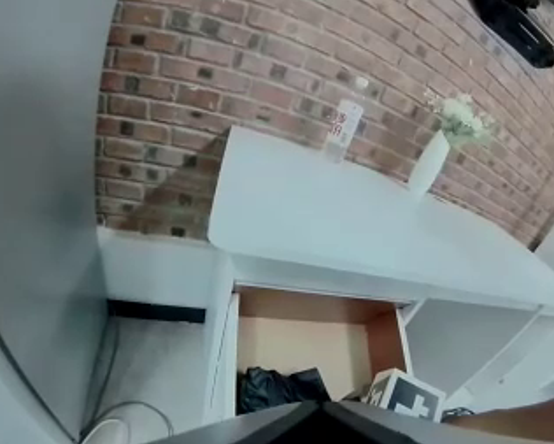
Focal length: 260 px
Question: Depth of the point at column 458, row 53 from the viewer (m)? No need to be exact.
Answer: 0.70 metres

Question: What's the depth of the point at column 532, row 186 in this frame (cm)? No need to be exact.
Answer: 100 centimetres

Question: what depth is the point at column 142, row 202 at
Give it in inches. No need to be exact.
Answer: 31 inches

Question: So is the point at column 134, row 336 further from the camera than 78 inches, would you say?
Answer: No

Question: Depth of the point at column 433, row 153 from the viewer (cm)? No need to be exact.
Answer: 70 centimetres

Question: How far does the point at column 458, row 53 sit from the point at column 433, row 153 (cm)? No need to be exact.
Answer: 38 centimetres

